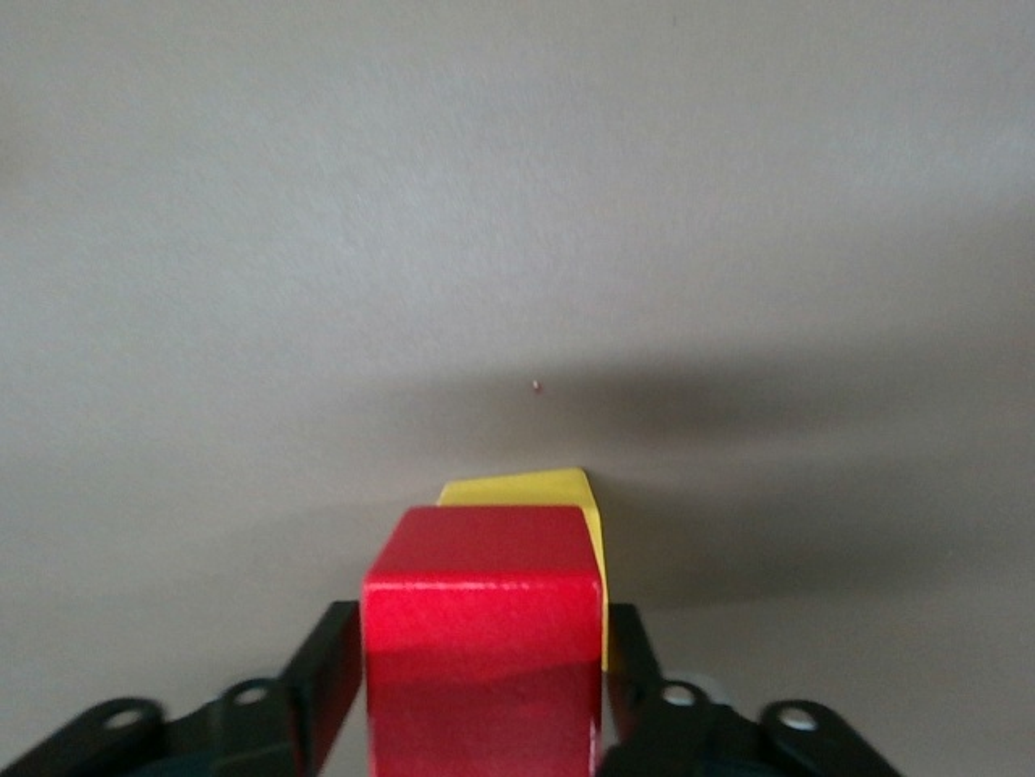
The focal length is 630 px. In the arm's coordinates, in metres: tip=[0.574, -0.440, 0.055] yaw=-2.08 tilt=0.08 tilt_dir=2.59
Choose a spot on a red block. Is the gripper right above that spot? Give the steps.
Red block: at (482, 598)
Spot straight below the gripper: (483, 632)
Error right in the image ~ 0.002 m
Error up in the image ~ 0.025 m
Image right, in the arm's axes = (cos(yaw), sin(yaw)) = (cos(-2.08), sin(-2.08)) = (-0.487, -0.873)
Image up, in the arm's axes = (-sin(yaw), cos(yaw)) = (0.873, -0.487)
Move = error right * image right + error up * image up = 0.002 * (-0.487, -0.873) + 0.025 * (0.873, -0.487) = (0.021, -0.014) m
Goal = tip + move = (0.574, -0.440) + (0.021, -0.014) = (0.595, -0.454) m
Length of the move = sqrt(0.021**2 + (-0.014)**2) = 0.025 m
Lined up (within 0.02 m)? 0.025 >= 0.02, so no
